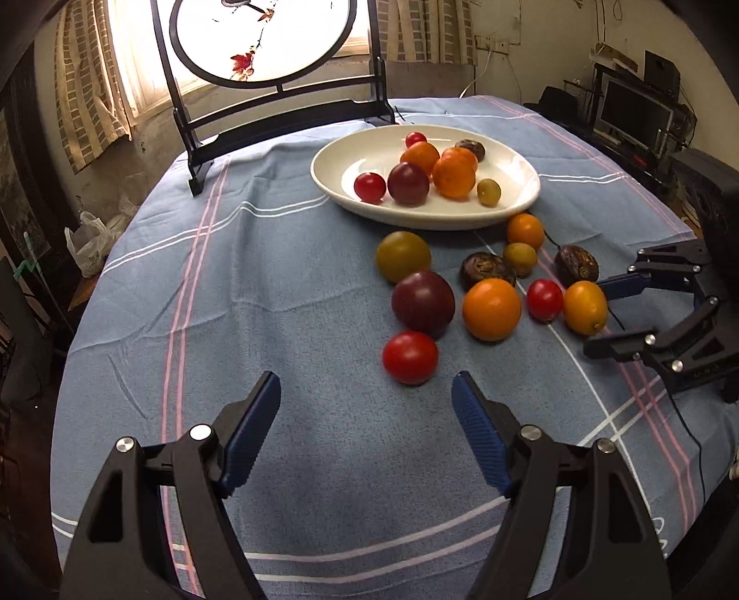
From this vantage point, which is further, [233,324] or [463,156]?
[463,156]

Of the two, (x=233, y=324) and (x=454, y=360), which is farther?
(x=233, y=324)

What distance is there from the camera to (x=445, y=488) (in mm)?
115

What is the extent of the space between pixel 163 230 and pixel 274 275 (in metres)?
0.213

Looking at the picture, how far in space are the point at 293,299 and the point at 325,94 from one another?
108.7 centimetres

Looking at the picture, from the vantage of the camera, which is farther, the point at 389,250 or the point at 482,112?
the point at 482,112

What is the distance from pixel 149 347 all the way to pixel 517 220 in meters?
0.324

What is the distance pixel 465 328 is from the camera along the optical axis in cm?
17.6

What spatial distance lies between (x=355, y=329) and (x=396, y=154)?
0.899ft

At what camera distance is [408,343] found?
149 mm

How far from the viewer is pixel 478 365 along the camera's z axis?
0.520ft

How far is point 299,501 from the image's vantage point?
11.6 cm

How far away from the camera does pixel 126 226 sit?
83.6 cm

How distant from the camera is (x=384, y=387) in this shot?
0.514ft

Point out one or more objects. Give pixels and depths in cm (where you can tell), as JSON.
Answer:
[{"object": "white plate", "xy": [517, 203]}, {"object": "black stand", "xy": [281, 120], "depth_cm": 39.3}, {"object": "red tomato", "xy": [410, 357], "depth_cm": 14.6}]

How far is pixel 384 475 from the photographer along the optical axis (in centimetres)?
12.4

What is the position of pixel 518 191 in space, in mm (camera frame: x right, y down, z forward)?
(167, -122, 260)

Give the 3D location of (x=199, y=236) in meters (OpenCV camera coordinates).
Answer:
(-0.187, -0.076, 0.273)
